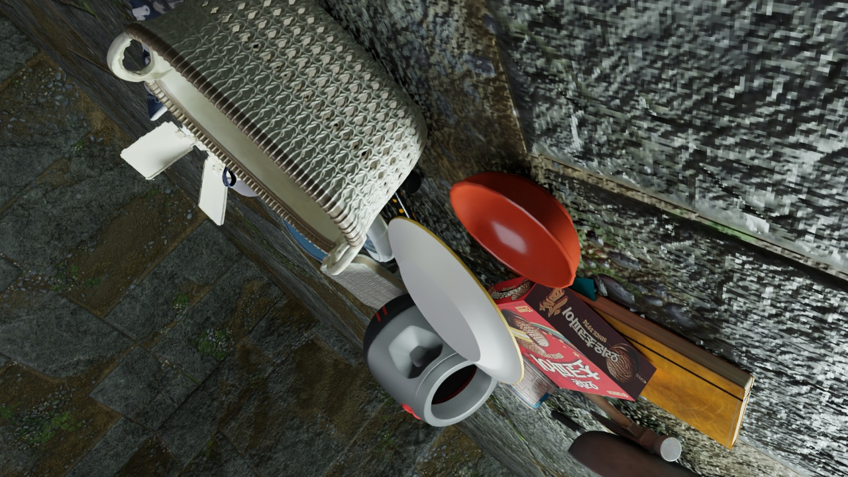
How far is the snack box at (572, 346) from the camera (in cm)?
60.2
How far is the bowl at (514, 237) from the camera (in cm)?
49.1
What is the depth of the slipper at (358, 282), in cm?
98.0
